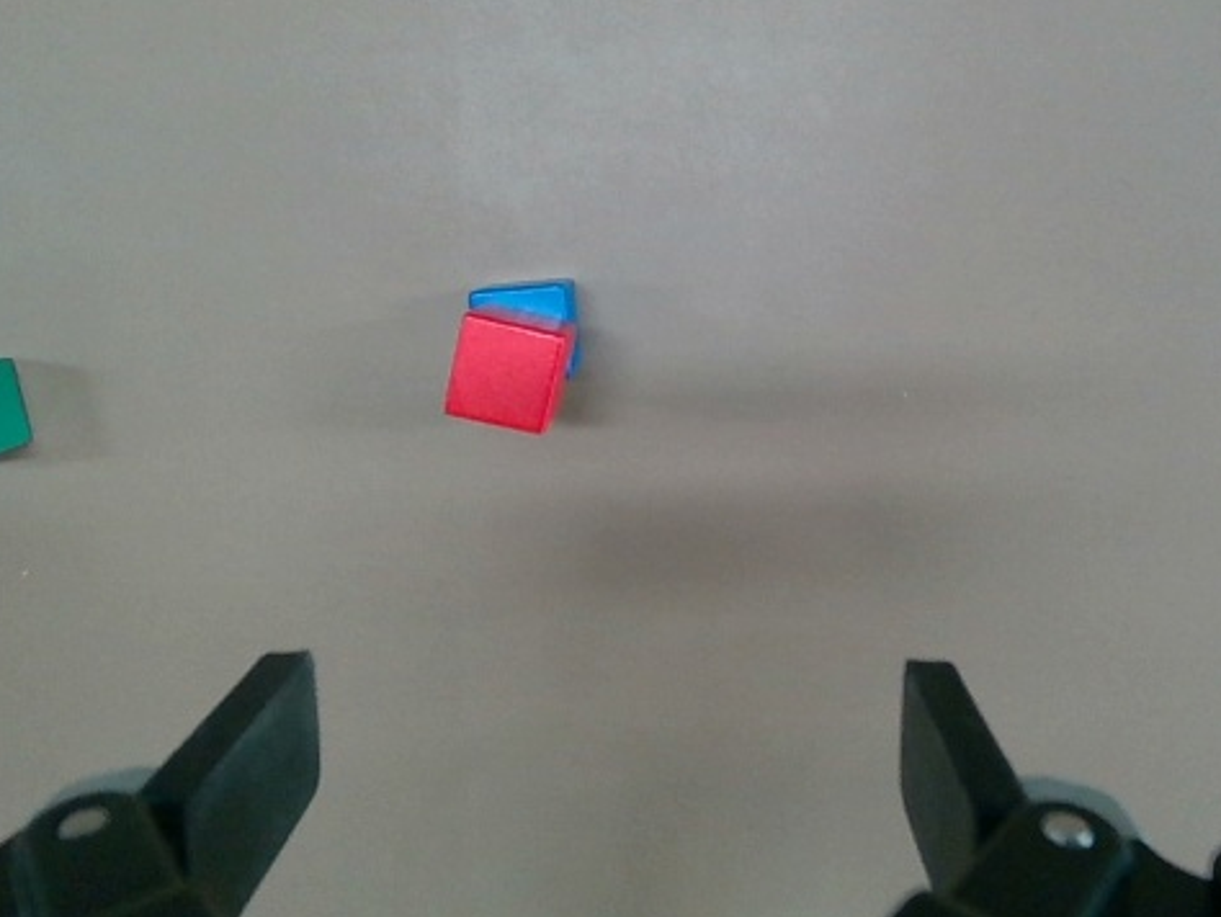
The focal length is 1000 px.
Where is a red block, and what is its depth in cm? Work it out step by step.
Pixel: (508, 367)
Edges: (453, 357), (561, 381)
Span in pixels = √((561 - 453)² + (381 - 357)²) = 111 px
Physical span ≈ 5.2 cm
Distance = focal length · physical span / span in pixels = 1000 · 5.2 / 111 = 46.8 cm
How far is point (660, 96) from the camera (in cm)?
54.7
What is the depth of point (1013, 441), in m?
0.567
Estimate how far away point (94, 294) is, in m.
0.558
